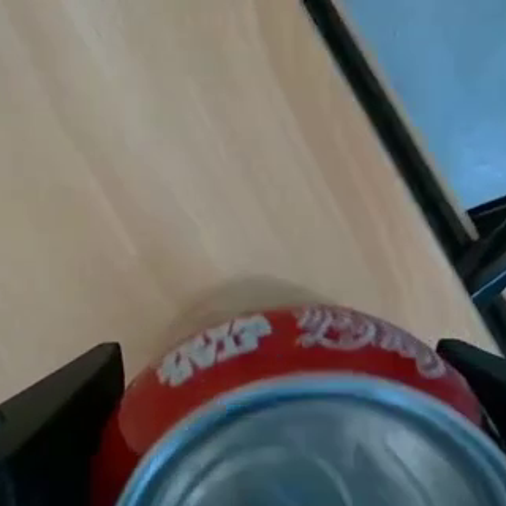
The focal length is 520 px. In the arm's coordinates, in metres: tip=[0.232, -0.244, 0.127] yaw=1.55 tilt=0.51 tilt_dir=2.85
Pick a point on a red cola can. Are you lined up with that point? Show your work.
Red cola can: at (298, 453)
Spot straight below the gripper: (278, 373)
Gap right in the picture ≈ -0.006 m, ignoring height (the point only appears right of the landing spot because of the viewpoint)
Gap up in the picture ≈ -0.009 m
Picture right, in the arm's axes = (cos(yaw), sin(yaw)) = (cos(1.55), sin(1.55)) = (0.021, 1.000)
Picture up, in the arm's axes = (-sin(yaw), cos(yaw)) = (-1.000, 0.021)
Move = gap right × picture right + gap up × picture up = -0.006 × (0.021, 1.000) + (-0.009) × (-1.000, 0.021) = (0.009, -0.006) m
Goal = tip + move = (0.232, -0.244) + (0.009, -0.006) = (0.241, -0.250) m
Distance to move = √(0.009² + (-0.006)²) = 0.011 m
Lined up (within 0.02 m)? 0.011 < 0.02, so yes
